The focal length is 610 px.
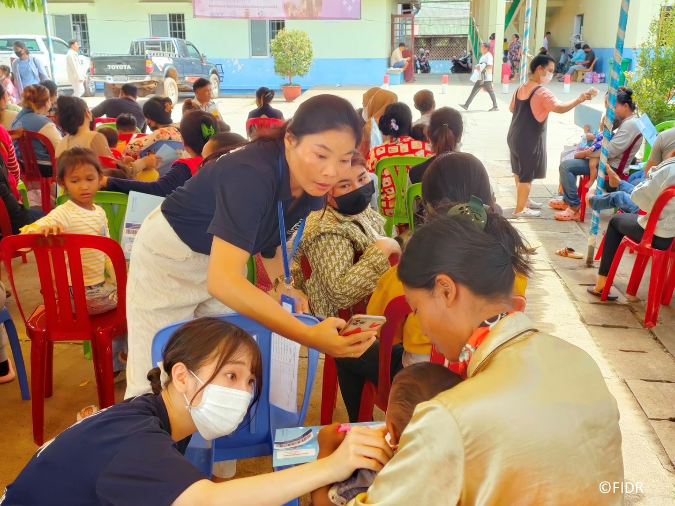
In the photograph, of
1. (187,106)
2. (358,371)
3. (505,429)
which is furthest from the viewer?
(187,106)

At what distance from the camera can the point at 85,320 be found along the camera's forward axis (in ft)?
8.37

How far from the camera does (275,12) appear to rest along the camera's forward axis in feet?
50.4

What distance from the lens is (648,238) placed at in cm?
371

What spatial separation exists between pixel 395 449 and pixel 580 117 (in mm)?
9462

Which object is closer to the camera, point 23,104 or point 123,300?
point 123,300

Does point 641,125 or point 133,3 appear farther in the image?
point 133,3

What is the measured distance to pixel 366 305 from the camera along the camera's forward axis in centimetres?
251

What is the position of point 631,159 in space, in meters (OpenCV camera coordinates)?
(2.67, -0.85, 5.50)

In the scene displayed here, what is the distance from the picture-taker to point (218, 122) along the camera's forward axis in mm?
4238

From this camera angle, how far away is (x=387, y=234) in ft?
14.1

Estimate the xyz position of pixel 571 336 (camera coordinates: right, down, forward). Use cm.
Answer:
(139, 49, 359)

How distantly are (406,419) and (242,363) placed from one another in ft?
1.49

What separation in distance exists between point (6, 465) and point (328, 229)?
1.61 metres

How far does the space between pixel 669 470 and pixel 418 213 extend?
1414 mm

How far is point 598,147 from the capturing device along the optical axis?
5.79 metres

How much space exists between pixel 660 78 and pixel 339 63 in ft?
43.3

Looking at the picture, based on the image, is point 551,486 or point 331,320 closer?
point 551,486

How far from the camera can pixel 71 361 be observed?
10.9 ft

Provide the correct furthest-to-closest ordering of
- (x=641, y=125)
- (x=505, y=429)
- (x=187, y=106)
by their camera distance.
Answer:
(x=187, y=106), (x=641, y=125), (x=505, y=429)

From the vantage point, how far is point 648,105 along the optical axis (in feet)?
21.1

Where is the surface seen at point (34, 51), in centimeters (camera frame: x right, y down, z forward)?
(-754, -502, 1509)

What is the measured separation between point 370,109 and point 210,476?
4.17 metres
